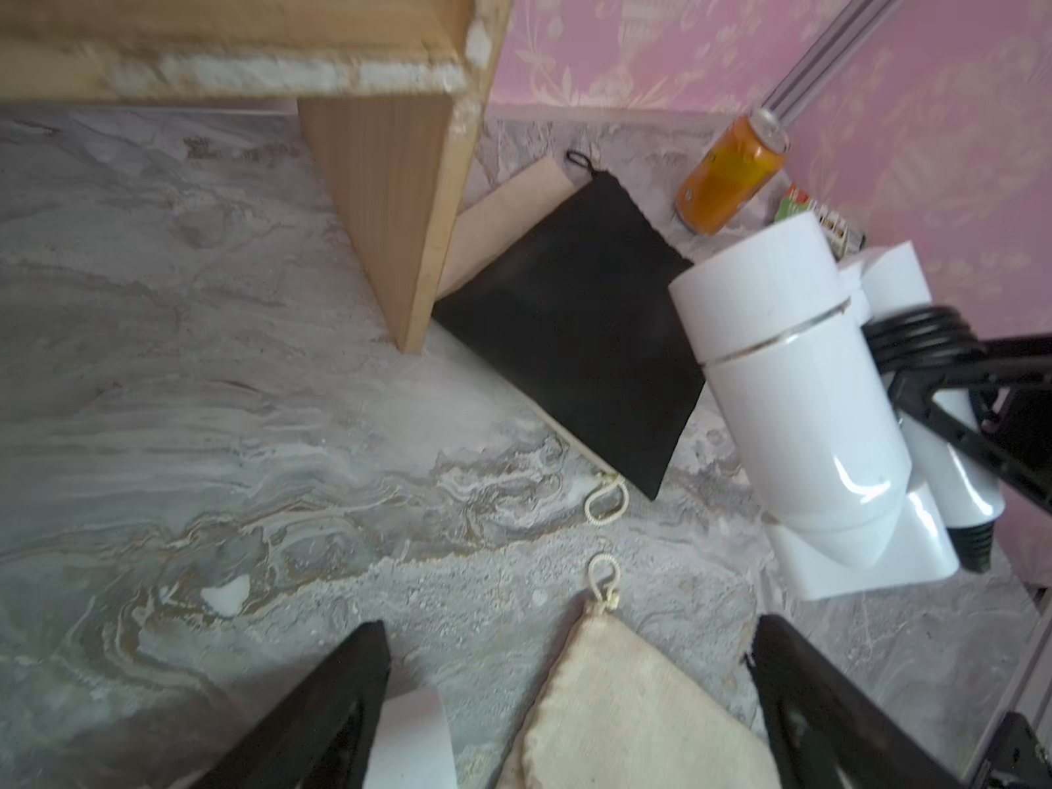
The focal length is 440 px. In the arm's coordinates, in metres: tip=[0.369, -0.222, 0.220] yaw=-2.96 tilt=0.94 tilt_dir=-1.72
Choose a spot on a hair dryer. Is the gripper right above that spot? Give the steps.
Hair dryer: pixel (802, 381)
Spot straight below the gripper: (436, 605)
Gap right in the picture ≈ 0.107 m
Gap up in the picture ≈ 0.080 m
Picture right, in the arm's axes = (cos(yaw), sin(yaw)) = (cos(-2.96), sin(-2.96)) = (-0.984, -0.181)
Picture up, in the arm's axes = (-sin(yaw), cos(yaw)) = (0.181, -0.984)
Move = gap right × picture right + gap up × picture up = 0.107 × (-0.984, -0.181) + 0.080 × (0.181, -0.984) = (-0.091, -0.098) m
Goal = tip + move = (0.369, -0.222) + (-0.091, -0.098) = (0.278, -0.320) m
Distance to move = √((-0.091)² + (-0.098)²) = 0.134 m
Lined up (within 0.02 m)? 0.134 ≥ 0.02, so no
